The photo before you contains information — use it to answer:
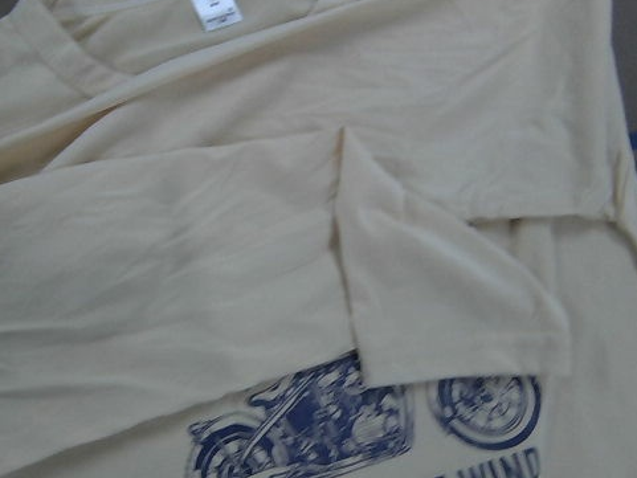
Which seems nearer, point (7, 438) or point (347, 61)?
point (7, 438)

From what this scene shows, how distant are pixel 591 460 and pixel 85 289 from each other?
0.839ft

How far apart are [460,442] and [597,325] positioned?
0.303ft

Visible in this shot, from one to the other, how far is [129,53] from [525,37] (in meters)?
0.214

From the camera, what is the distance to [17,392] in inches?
10.85

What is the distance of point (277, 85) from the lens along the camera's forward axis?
0.326 m

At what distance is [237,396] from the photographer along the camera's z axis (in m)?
0.289

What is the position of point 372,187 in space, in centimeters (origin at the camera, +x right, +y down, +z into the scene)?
(2.8, -2.6, 31.7)

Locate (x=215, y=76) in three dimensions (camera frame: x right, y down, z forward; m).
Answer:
(-0.054, -0.085, 0.319)

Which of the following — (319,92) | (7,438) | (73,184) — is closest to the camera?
(7,438)

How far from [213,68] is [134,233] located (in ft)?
0.318

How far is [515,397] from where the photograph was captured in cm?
30.4

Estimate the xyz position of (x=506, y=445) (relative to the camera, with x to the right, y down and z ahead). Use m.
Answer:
(0.090, 0.099, 0.299)

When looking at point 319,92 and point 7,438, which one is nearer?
point 7,438

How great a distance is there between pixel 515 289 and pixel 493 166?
6.7cm

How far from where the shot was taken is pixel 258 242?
302mm

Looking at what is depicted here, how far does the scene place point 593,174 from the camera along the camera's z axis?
333mm

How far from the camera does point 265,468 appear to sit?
11.18 inches

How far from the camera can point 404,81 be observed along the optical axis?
333 millimetres

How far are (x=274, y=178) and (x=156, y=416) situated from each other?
12.8 centimetres

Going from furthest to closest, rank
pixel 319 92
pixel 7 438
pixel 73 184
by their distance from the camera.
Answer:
pixel 319 92
pixel 73 184
pixel 7 438

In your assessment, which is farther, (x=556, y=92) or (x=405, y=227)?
(x=556, y=92)

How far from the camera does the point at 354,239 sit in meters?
0.309
